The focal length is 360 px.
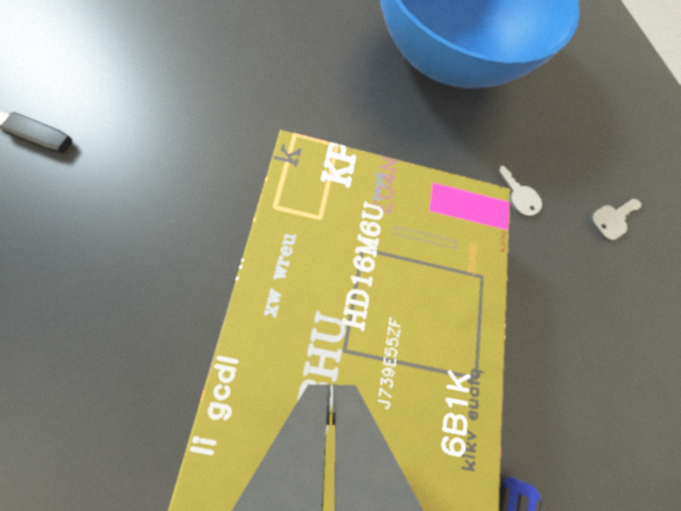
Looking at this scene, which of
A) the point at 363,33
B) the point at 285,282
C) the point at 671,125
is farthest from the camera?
the point at 671,125

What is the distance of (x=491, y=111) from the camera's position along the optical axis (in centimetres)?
26.6

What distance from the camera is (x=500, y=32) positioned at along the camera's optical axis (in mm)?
277

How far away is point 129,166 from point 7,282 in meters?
0.084

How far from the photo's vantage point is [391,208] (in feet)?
0.589

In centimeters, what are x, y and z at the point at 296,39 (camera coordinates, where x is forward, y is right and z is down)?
(25.8, -3.2, -15.4)

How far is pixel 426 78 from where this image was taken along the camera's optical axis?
0.872ft

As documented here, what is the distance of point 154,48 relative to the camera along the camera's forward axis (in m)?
0.238

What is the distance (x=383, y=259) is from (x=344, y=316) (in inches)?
1.31

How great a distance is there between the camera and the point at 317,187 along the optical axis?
0.177m

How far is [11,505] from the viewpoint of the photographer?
0.156 metres

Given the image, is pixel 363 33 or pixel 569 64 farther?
pixel 569 64

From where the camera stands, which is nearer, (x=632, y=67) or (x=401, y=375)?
(x=401, y=375)

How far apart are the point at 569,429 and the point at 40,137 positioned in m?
0.336

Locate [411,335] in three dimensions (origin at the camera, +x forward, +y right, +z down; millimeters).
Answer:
(162, 32, 36)

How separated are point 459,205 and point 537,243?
0.087 m

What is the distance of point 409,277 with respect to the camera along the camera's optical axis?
0.170 m

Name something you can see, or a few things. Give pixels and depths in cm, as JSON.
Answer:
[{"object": "box", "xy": [365, 316], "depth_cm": 16.1}, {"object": "plug", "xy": [35, 132], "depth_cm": 20.0}, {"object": "bowl", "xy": [480, 35], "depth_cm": 28.1}, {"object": "key", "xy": [521, 196], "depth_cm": 24.3}]
